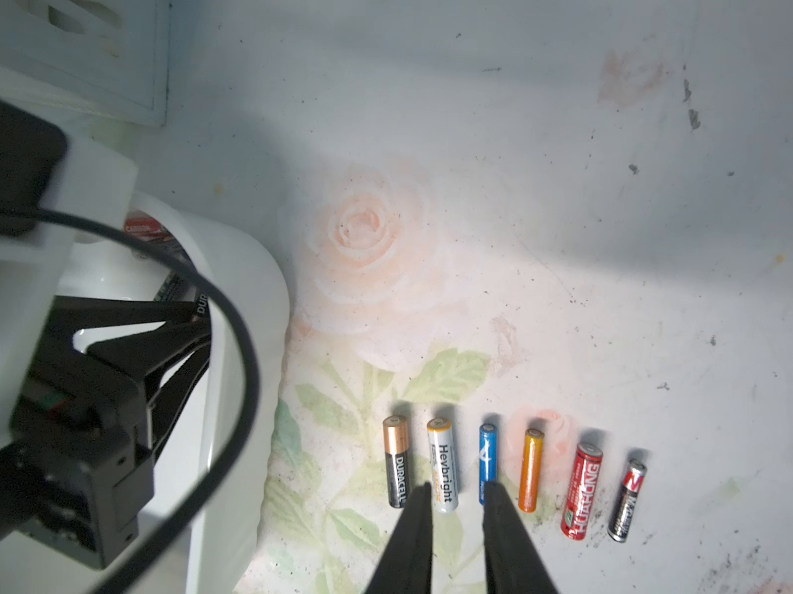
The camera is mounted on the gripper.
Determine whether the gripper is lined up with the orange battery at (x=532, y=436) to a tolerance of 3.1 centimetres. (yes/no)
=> no
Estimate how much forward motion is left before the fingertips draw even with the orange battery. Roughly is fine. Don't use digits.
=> seven centimetres
